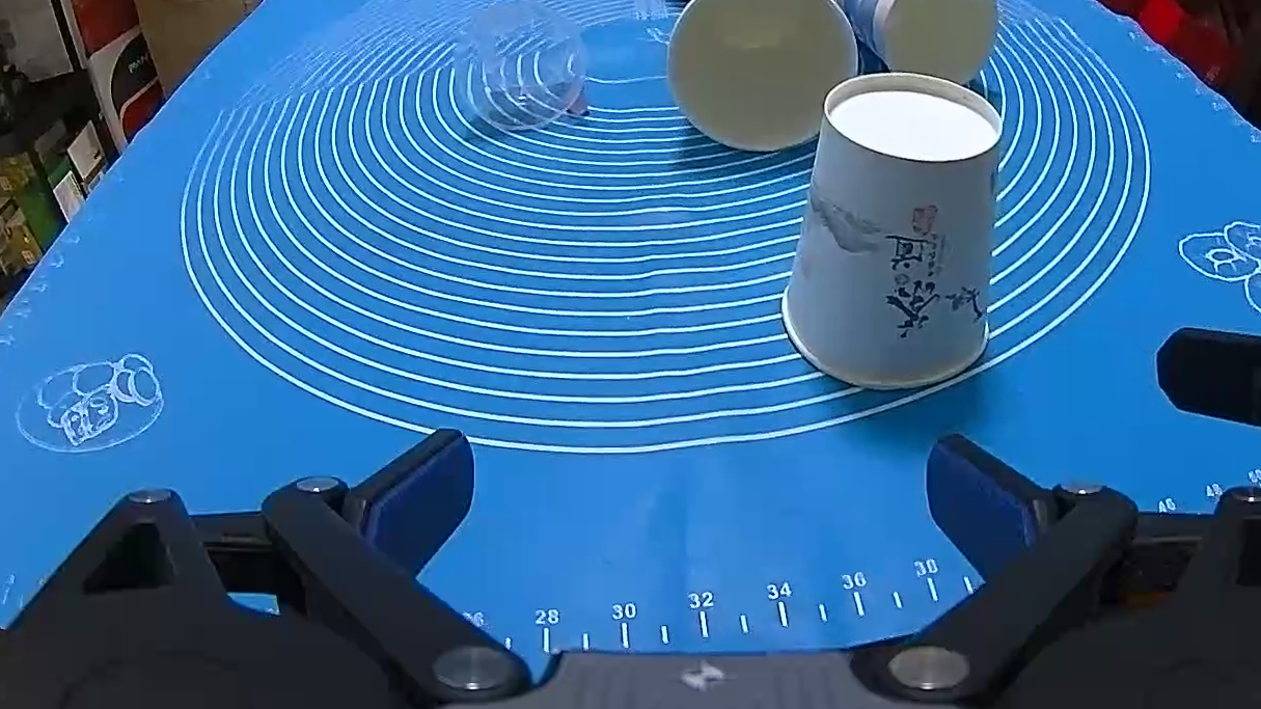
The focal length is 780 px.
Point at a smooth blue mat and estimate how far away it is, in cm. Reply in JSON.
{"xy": [310, 305], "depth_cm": 27.0}
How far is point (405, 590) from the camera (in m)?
0.073
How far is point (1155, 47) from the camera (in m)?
0.444
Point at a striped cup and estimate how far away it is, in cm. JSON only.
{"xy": [916, 8], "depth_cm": 35.4}
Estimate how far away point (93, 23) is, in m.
0.892
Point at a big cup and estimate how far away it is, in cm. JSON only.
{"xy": [761, 58], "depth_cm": 31.8}
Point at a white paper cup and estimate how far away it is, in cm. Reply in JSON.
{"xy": [896, 242], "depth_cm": 20.4}
